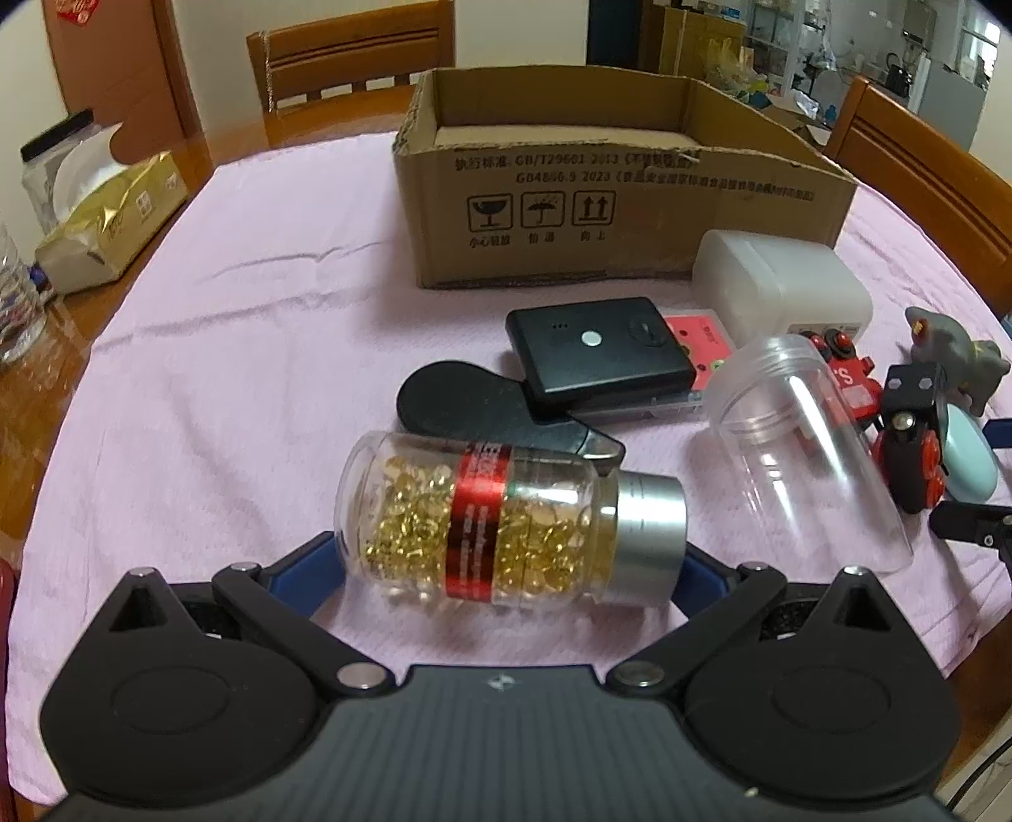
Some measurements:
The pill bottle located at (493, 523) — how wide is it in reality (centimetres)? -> 4.3 cm.
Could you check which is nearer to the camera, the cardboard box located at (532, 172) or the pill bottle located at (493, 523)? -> The pill bottle.
